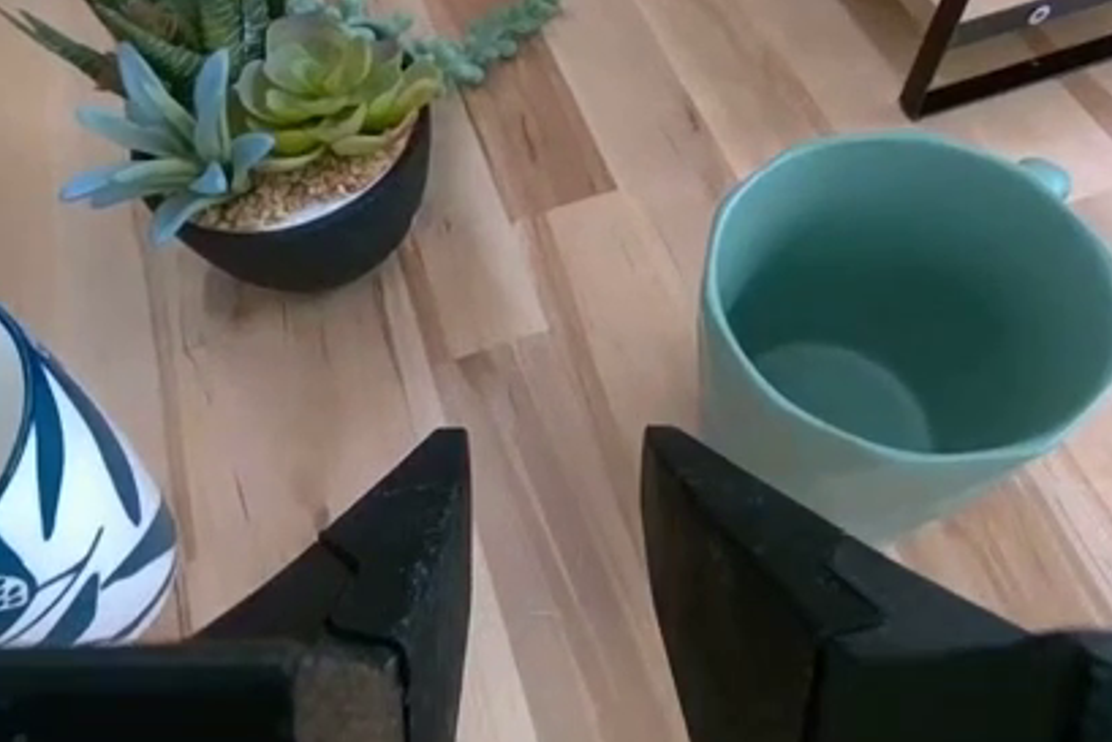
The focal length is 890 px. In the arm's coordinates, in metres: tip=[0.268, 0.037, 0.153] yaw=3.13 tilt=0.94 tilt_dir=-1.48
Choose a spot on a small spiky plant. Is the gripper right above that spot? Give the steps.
Small spiky plant: at (275, 123)
Spot straight below the gripper: (601, 696)
Gap right in the picture: about -0.086 m
Gap up in the picture: about 0.151 m
Picture right, in the arm's axes = (cos(yaw), sin(yaw)) = (cos(3.13), sin(3.13)) = (-1.000, 0.012)
Picture up, in the arm's axes = (-sin(yaw), cos(yaw)) = (-0.012, -1.000)
Move = gap right * picture right + gap up * picture up = -0.086 * (-1.000, 0.012) + 0.151 * (-0.012, -1.000) = (0.084, -0.152) m
Target = tip + move = (0.268, 0.037) + (0.084, -0.152) = (0.352, -0.115) m
Distance to move = sqrt(0.084^2 + (-0.152)^2) = 0.174 m
Lined up (within 0.02 m)? 0.174 >= 0.02, so no
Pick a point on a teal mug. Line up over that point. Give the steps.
Teal mug: at (912, 341)
Spot straight below the gripper: (601, 696)
Gap right in the picture: about 0.099 m
Gap up in the picture: about 0.092 m
Picture right, in the arm's axes = (cos(yaw), sin(yaw)) = (cos(3.13), sin(3.13)) = (-1.000, 0.012)
Picture up, in the arm's axes = (-sin(yaw), cos(yaw)) = (-0.012, -1.000)
Move = gap right * picture right + gap up * picture up = 0.099 * (-1.000, 0.012) + 0.092 * (-0.012, -1.000) = (-0.100, -0.091) m
Target = tip + move = (0.268, 0.037) + (-0.100, -0.091) = (0.168, -0.054) m
Distance to move = sqrt((-0.100)^2 + (-0.091)^2) = 0.135 m
Lined up to begin with (within 0.02 m)? 0.135 >= 0.02, so no
